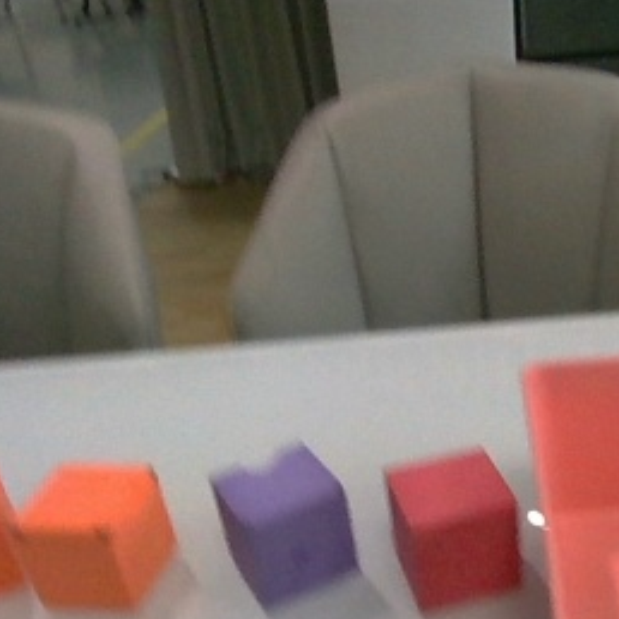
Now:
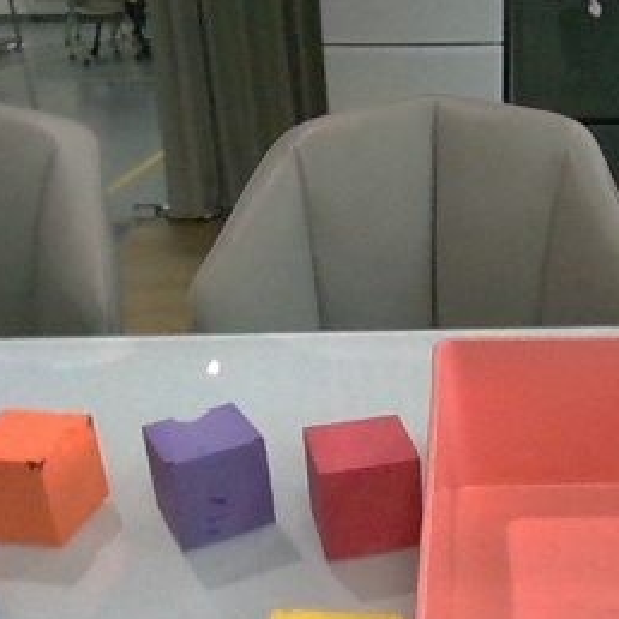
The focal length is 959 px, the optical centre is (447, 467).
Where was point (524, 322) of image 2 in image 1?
[579, 300]
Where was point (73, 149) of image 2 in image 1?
[92, 150]
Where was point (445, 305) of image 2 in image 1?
[495, 290]
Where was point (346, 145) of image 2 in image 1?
[380, 125]
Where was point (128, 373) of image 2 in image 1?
[177, 396]
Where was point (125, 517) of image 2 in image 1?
[198, 570]
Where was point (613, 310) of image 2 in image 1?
out of view
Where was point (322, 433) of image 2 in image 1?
[406, 476]
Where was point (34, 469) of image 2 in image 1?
[103, 539]
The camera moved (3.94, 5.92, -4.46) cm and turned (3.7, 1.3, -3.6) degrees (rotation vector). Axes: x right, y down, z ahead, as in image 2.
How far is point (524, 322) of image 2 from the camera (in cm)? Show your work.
Match in image 1: (579, 300)
Lens distortion: small
Corrected for the turn = (579, 300) rotated by (-3.7, -1.3, 3.6) degrees = (564, 371)
Disparity in y = 371 − 322 = 49 px
Pixels from centre = 371 − 467 = -96 px
Depth = (focal length × move down − pixels from centre × move ahead) / disparity = (959 × 5.92 − (-96) × (-4.46)) / 49 = (5677.28 − 428.16) / 49 = 5249.12 / 49 = 107.1 cm
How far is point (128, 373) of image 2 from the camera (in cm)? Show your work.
Match in image 1: (177, 396)
Lens distortion: small
Corrected for the turn = (177, 396) rotated by (-3.7, -1.3, 3.6) degrees = (157, 440)
Disparity in y = 440 − 373 = 67 px
Pixels from centre = 440 − 467 = -27 px
Depth = (focal length × move down − pixels from centre × move ahead) / disparity = (959 × 5.92 − (-27) × (-4.46)) / 67 = (5677.28 − 120.42) / 67 = 5556.86 / 67 = 82.9 cm
